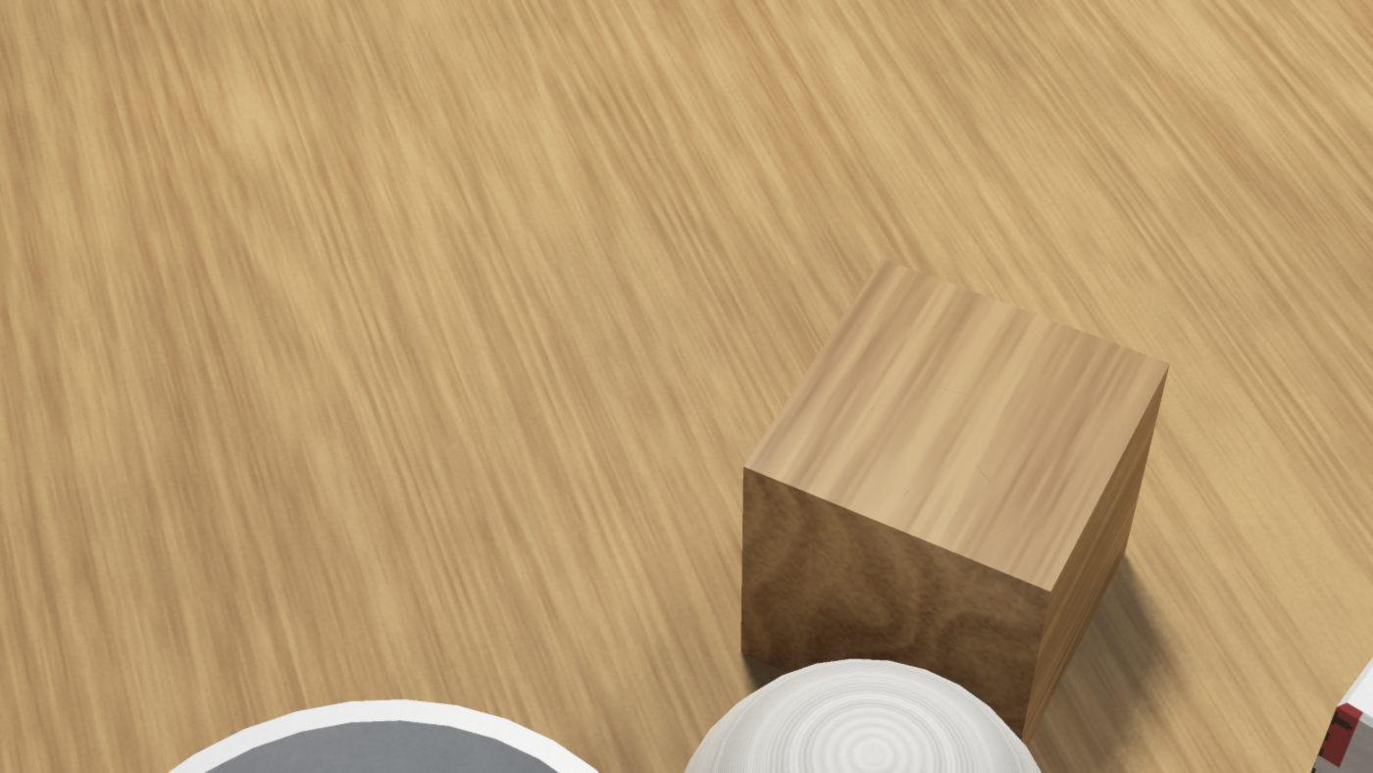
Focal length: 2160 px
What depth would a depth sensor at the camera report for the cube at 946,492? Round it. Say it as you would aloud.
Thirty-two centimetres
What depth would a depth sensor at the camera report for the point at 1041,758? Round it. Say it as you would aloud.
Thirty-five centimetres
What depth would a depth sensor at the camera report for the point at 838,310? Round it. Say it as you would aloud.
Forty-two centimetres
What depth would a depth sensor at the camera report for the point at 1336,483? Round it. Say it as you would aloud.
Thirty-nine centimetres
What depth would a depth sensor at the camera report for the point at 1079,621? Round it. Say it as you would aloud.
Thirty-five centimetres
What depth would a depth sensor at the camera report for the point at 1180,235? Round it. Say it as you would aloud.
Forty-three centimetres
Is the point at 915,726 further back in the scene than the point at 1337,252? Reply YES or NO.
NO
